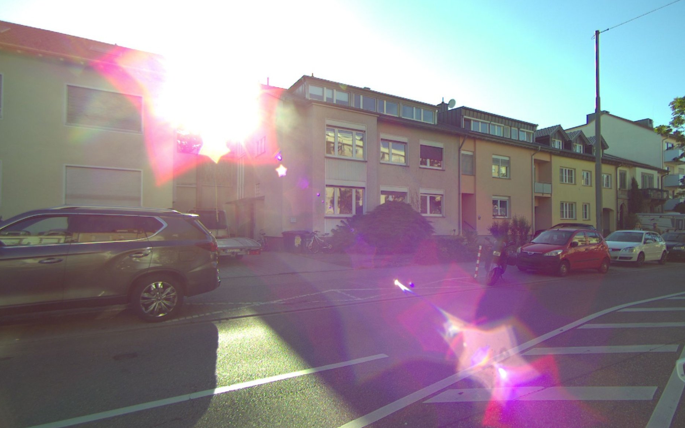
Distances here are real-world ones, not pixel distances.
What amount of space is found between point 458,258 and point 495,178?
586 inches

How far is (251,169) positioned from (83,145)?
395 inches

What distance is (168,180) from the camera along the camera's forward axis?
1640 cm

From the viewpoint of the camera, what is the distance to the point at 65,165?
1461 centimetres

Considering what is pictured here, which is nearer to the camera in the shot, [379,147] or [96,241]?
[96,241]

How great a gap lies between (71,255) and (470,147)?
2579 cm

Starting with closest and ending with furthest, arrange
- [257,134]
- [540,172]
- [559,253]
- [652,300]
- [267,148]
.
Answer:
[652,300]
[559,253]
[267,148]
[257,134]
[540,172]

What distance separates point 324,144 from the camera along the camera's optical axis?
22.3 metres

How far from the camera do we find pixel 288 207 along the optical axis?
1932cm

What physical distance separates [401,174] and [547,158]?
16423 millimetres

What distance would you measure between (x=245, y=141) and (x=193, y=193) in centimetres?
699

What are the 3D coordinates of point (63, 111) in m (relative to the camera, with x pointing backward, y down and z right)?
(-14.58, -3.97, -11.18)

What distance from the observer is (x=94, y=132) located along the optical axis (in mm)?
15048

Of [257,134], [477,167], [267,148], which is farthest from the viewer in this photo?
[477,167]

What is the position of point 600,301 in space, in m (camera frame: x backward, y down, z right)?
(-7.33, 1.70, 5.23)

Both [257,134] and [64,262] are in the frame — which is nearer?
[64,262]

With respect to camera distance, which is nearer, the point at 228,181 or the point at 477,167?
the point at 477,167

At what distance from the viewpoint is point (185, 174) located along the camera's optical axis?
89.5 ft

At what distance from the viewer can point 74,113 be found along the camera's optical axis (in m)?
14.8

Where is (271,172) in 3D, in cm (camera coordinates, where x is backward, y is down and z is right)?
(-2034, -225, -397)

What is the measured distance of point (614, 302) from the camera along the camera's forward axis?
712cm

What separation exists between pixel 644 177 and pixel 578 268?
3631 centimetres

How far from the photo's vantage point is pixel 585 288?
8850 millimetres
